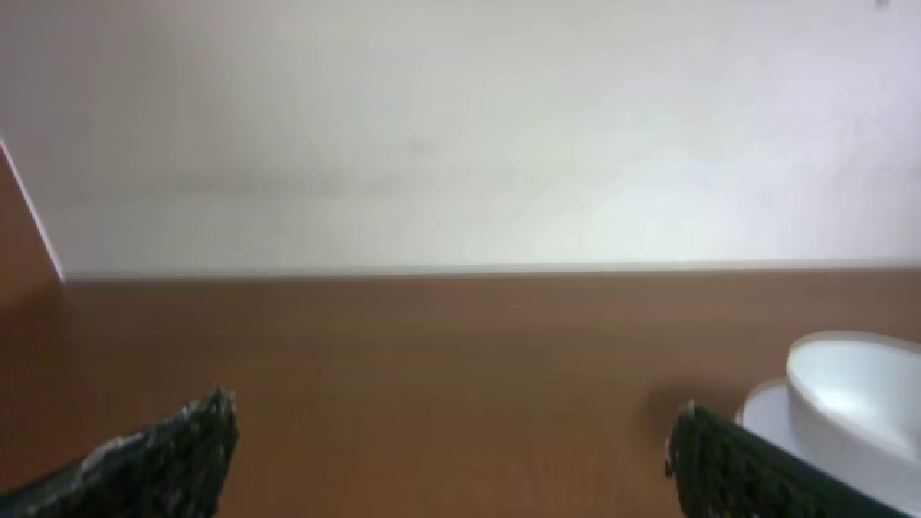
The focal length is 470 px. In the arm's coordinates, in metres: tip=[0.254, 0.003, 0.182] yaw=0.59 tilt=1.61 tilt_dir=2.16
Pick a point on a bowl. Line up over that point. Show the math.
Bowl: pixel (852, 369)
Spot straight below the gripper: below the picture
Offset right in the picture ≈ 0.272 m
Offset up in the picture ≈ 0.193 m
Picture right, in the arm's axes = (cos(yaw), sin(yaw)) = (cos(0.59), sin(0.59)) = (0.831, 0.556)
Picture up, in the arm's axes = (-sin(yaw), cos(yaw)) = (-0.556, 0.831)
Move = offset right × picture right + offset up × picture up = 0.272 × (0.831, 0.556) + 0.193 × (-0.556, 0.831) = (0.119, 0.312) m
New position = tip + move = (0.254, 0.003) + (0.119, 0.312) = (0.373, 0.315) m
Distance to move = √(0.119² + 0.312²) = 0.334 m
Already lined up (within 0.02 m)? 0.334 ≥ 0.02, so no
